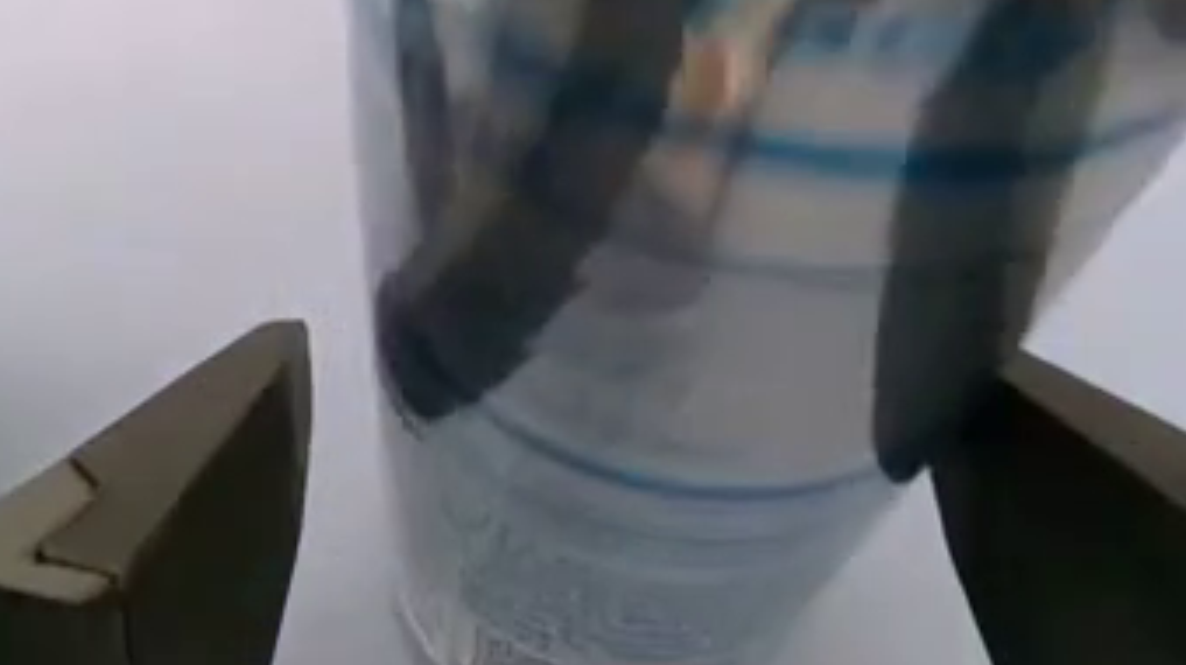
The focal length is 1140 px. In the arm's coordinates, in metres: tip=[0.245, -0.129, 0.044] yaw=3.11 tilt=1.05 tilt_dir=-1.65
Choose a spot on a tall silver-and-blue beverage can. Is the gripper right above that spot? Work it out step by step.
Tall silver-and-blue beverage can: pixel (680, 218)
Where the gripper would land: (584, 555)
Offset right in the picture ≈ -0.005 m, ignoring height (the point only appears right of the landing spot because of the viewpoint)
Offset up in the picture ≈ -0.015 m, ignoring height (the point only appears above the landing spot because of the viewpoint)
Picture right, in the arm's axes = (cos(yaw), sin(yaw)) = (cos(3.11), sin(3.11)) = (-1.000, 0.032)
Picture up, in the arm's axes = (-sin(yaw), cos(yaw)) = (-0.032, -1.000)
Move = offset right × picture right + offset up × picture up = -0.005 × (-1.000, 0.032) + (-0.015) × (-0.032, -1.000) = (0.005, 0.015) m
Goal = tip + move = (0.245, -0.129) + (0.005, 0.015) = (0.250, -0.114) m
Length of the move = √(0.005² + 0.015²) = 0.016 m
Lined up (within 0.02 m)? 0.016 < 0.02, so yes
